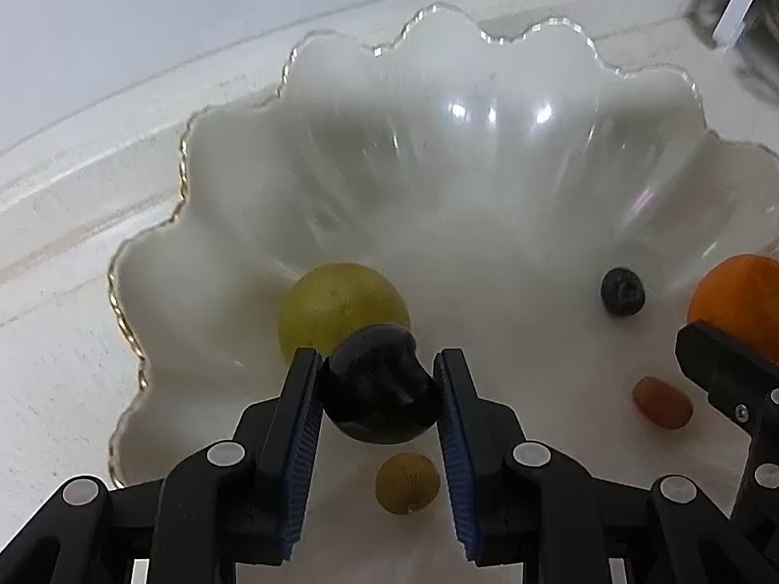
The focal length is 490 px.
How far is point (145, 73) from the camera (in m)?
0.197
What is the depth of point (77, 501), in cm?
6.0
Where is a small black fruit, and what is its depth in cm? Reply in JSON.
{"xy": [380, 394], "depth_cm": 10.3}
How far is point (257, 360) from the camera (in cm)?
17.5
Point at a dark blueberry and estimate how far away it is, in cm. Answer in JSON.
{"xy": [624, 290], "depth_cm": 19.4}
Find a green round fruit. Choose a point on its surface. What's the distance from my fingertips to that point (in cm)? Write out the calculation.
Where the fingertips would meet: pixel (376, 365), depth: about 13.1 cm
Green round fruit: pixel (344, 306), depth: about 15.9 cm
Ahead = object depth - fingertip depth = 15.9 - 13.1 = 2.8 cm
Right of the fingertips: about -1.1 cm
Down from the fingertips: about -1.2 cm
Total distance = sqrt(ahead^2 + right^2 + down^2) = sqrt(2.8^2 + (-1.1)^2 + (-1.2)^2) = 3.2 cm
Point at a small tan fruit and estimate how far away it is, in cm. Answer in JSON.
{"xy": [405, 482], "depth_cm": 15.2}
